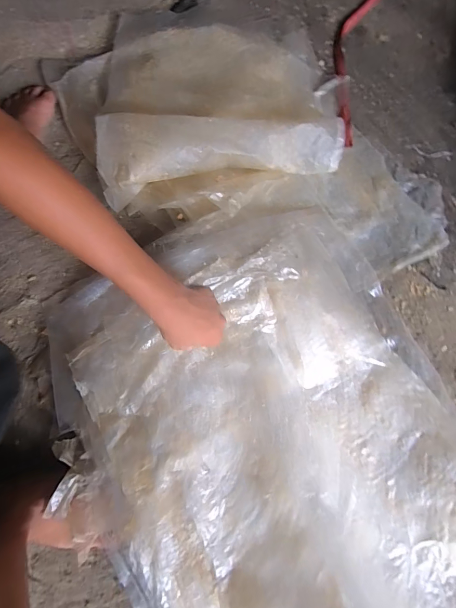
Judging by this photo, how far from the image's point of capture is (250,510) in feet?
1.50

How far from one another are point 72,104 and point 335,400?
0.63 m

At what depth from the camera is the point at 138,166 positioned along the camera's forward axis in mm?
489

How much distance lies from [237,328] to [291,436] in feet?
0.48

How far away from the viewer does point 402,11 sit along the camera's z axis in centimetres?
67.8

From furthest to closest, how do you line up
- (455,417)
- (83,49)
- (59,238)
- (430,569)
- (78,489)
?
(83,49)
(455,417)
(430,569)
(78,489)
(59,238)

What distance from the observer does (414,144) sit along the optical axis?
632 mm

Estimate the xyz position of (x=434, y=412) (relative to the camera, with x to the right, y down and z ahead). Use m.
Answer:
(0.278, 0.142, 0.531)

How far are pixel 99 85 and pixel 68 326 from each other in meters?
0.42

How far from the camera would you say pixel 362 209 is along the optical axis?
23.35 inches

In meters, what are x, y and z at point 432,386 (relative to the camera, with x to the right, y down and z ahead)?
(0.286, 0.111, 0.549)

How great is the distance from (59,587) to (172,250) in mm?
435

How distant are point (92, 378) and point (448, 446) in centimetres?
46.9

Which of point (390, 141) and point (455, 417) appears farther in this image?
point (390, 141)

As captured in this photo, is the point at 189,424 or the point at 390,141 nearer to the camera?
the point at 189,424

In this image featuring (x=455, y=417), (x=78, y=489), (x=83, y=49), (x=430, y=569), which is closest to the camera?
(x=78, y=489)

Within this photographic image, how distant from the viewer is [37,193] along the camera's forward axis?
0.26 m

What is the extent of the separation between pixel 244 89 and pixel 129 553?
68.8 cm

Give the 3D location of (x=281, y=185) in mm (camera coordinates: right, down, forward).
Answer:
(84, -193, 555)

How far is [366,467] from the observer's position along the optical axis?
505 millimetres

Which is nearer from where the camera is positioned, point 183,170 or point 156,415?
point 156,415

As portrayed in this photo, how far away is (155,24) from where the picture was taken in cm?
59.4

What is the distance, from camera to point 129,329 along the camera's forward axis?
46.4cm
